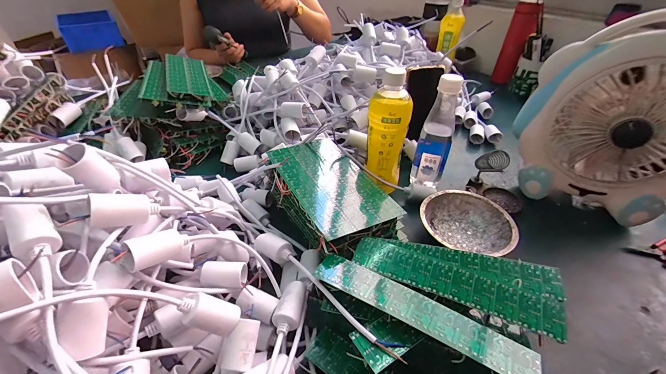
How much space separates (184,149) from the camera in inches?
21.69

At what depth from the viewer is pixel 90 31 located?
6.390 ft

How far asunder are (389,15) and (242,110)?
88.2cm

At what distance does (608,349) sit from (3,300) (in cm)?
53.9

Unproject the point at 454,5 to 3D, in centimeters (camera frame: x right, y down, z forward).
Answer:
(34.1, -50.9, 81.2)

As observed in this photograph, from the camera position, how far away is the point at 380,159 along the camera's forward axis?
1.534 ft

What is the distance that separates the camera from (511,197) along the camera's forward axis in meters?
0.49

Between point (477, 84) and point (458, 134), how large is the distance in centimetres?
26.0

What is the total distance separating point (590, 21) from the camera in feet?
2.04

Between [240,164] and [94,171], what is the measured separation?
27.6 cm

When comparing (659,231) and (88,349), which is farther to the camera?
(659,231)

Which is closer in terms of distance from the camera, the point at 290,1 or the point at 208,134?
the point at 208,134

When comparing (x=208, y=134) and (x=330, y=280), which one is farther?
(x=208, y=134)

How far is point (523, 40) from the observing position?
0.76 m

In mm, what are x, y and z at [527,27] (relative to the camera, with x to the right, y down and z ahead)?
(495, -406, 737)

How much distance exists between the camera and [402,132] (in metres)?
0.44

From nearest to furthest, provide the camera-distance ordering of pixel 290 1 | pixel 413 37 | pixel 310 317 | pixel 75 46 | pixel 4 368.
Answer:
1. pixel 4 368
2. pixel 310 317
3. pixel 413 37
4. pixel 290 1
5. pixel 75 46

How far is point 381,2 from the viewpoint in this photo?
1.15 m

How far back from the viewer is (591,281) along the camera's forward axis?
1.240 feet

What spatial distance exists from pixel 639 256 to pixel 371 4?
1.20 meters

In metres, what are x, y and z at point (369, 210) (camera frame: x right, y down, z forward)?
(0.045, 0.029, 0.358)

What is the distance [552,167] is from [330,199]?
376 millimetres

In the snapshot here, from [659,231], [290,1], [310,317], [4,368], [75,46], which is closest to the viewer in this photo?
[4,368]
